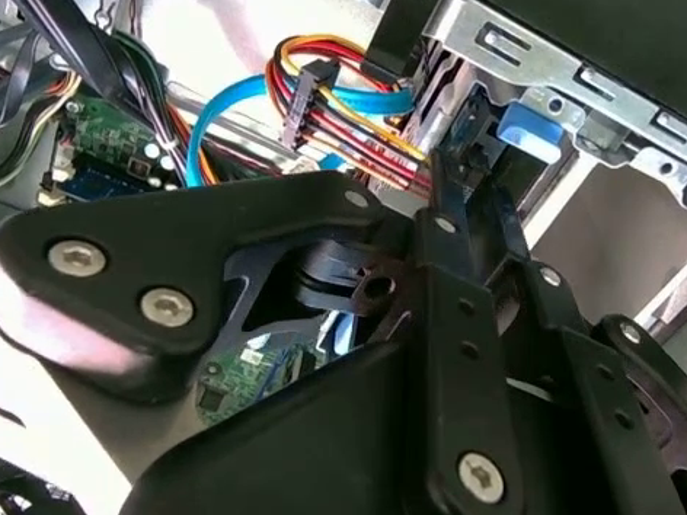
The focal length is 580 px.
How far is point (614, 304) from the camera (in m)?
0.21
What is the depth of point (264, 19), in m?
0.28
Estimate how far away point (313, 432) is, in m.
0.07
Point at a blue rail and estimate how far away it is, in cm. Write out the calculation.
Position in the image: (527, 130)
Opposite edges: (502, 118), (559, 146)
Apparent span = √((559 − 502)² + (146 − 118)²) = 64 px
True span ≈ 1.6 cm
Depth = focal length × true span ÷ apparent span = 580 × 1.6 ÷ 64 = 14.5 cm
